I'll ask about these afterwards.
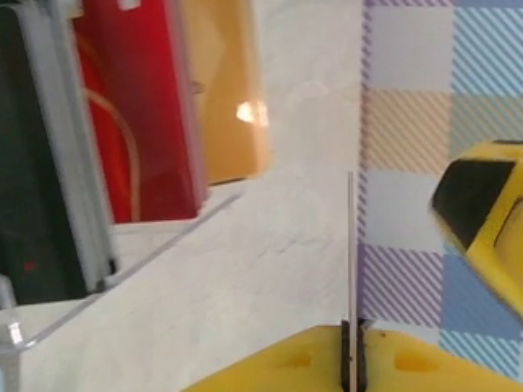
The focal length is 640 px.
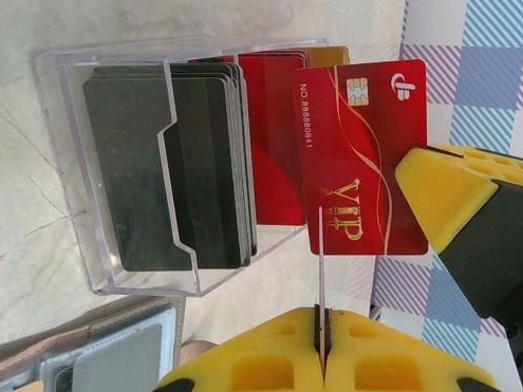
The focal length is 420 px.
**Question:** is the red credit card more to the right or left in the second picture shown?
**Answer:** right

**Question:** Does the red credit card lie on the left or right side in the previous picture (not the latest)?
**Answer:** left

